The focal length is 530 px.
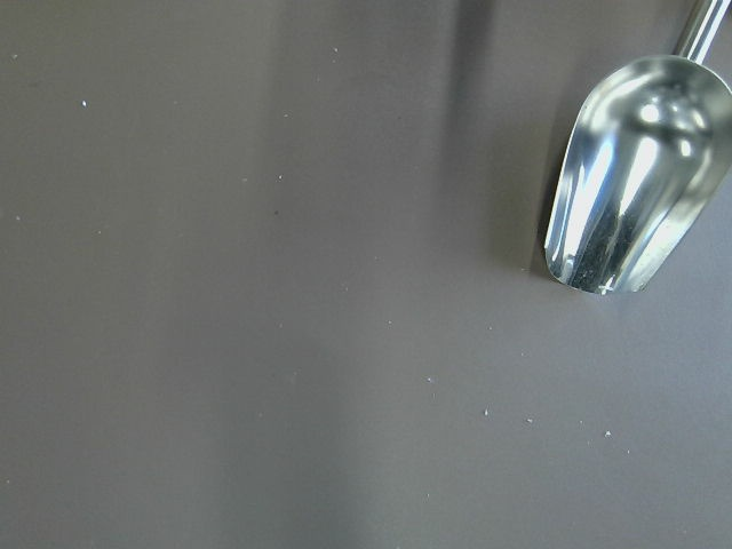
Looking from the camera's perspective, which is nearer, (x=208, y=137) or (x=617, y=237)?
(x=617, y=237)

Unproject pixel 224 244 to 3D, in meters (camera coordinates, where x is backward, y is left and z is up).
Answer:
(-0.358, 0.097, 0.019)

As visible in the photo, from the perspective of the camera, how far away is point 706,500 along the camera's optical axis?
345mm

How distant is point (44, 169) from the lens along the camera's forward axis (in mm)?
363

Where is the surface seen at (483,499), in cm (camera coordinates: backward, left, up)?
(-34.8, -7.6, -14.9)

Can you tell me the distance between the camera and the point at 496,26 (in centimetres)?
36.1

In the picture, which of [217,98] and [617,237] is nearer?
[617,237]

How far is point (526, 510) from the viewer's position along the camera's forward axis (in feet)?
1.14

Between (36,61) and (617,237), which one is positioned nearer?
(617,237)

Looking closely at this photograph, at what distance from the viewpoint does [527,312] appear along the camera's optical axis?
1.157 feet

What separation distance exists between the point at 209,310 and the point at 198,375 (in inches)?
1.74

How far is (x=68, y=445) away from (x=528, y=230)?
13.45 inches

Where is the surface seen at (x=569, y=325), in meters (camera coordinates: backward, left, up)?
(-0.352, -0.134, -0.035)

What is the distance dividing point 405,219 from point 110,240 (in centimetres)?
20.1

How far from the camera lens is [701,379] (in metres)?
0.35

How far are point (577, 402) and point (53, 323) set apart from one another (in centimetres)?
35.5

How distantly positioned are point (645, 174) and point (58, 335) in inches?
15.69

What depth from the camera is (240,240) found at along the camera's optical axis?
35.8 cm

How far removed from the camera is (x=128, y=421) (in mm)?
355

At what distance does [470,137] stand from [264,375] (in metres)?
0.21

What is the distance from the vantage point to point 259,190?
14.15 inches
